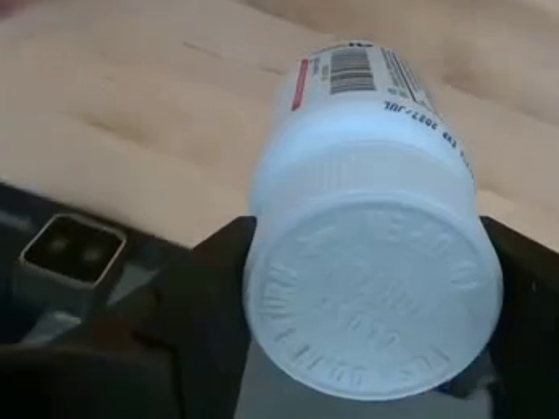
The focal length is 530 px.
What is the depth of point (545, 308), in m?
0.076
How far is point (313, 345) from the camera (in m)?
0.090
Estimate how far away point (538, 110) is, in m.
0.258
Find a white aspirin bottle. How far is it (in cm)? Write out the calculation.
Pixel: (371, 232)
Edges: (256, 221), (480, 221)
Apparent size = 480 − 256 = 224 px
Actual size ≈ 3.8 cm
Depth = focal length × actual size / apparent size = 530 × 3.8 / 224 = 9.0 cm
